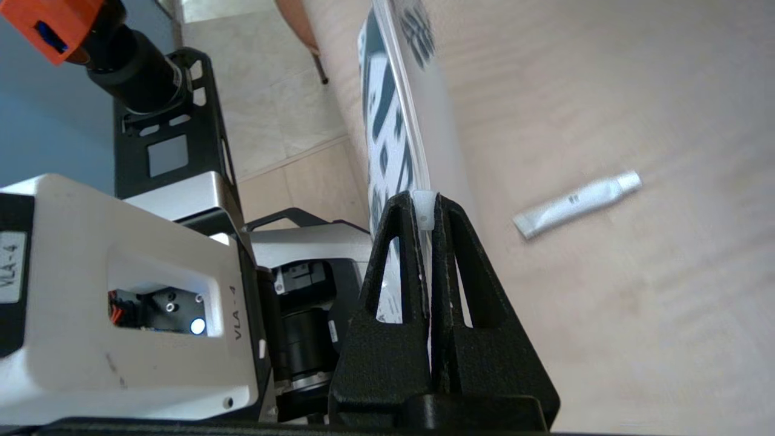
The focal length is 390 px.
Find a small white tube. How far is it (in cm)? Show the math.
Pixel: (603, 191)
Edge pixels: (518, 228), (639, 177)
Apparent size = √((639 - 518)² + (228 - 177)²) = 131 px
True size ≈ 7.7 cm
Distance = focal length × true size / apparent size = 390 × 7.7 / 131 = 22.9 cm
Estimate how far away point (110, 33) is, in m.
0.437
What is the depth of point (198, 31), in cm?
165.0
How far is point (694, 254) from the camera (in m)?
0.207
